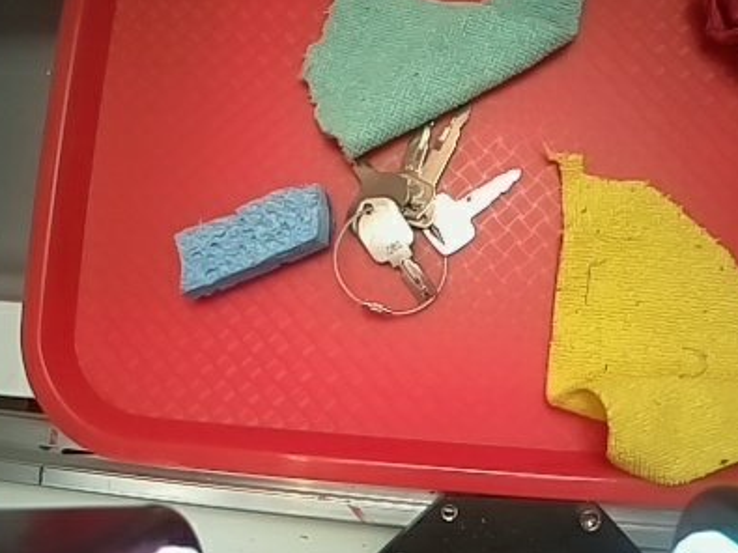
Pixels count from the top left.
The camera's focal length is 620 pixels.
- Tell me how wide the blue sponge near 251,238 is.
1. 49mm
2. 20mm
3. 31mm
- 3
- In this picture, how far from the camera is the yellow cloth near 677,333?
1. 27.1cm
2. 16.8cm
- 1
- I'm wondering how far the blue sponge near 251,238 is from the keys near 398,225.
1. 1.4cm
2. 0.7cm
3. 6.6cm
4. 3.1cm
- 3
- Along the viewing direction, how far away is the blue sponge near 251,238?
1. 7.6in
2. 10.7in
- 2
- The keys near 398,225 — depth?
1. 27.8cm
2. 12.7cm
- 1
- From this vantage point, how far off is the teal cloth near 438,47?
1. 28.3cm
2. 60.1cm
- 1
